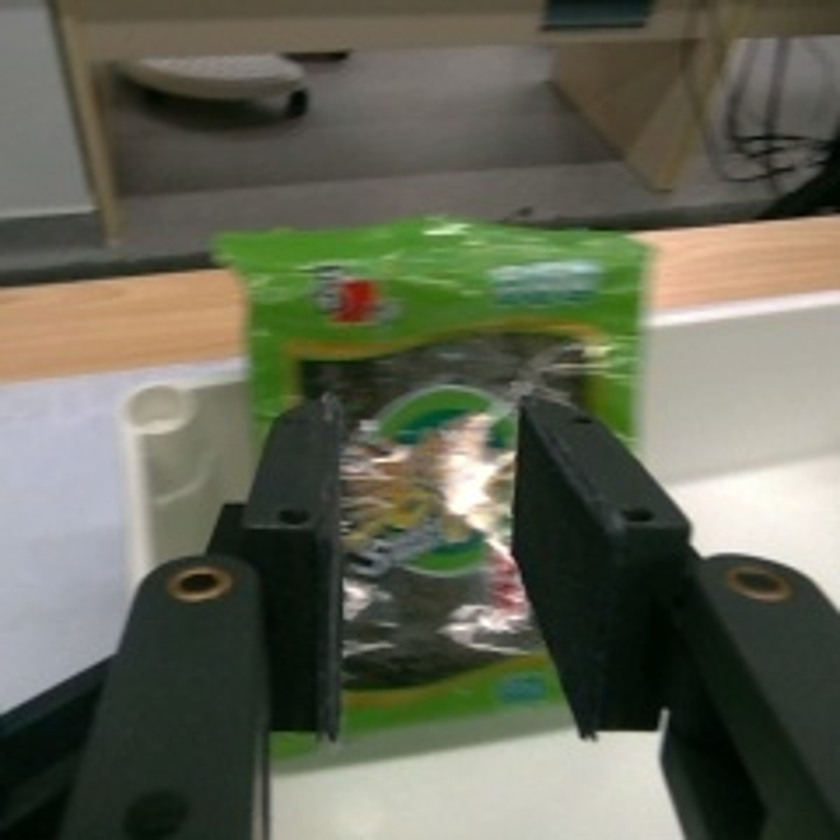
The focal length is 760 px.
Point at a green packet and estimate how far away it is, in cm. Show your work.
Location: (428, 320)
Edges: (429, 218), (472, 713)
Apparent span = sqrt((472 - 429)^2 + (713 - 218)^2) = 497 px
Real span: about 13.5 cm
Depth = focal length * real span / apparent span = 760 * 13.5 / 497 = 20.6 cm
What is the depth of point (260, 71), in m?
1.678
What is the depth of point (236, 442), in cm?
21.3
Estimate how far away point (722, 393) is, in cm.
26.0
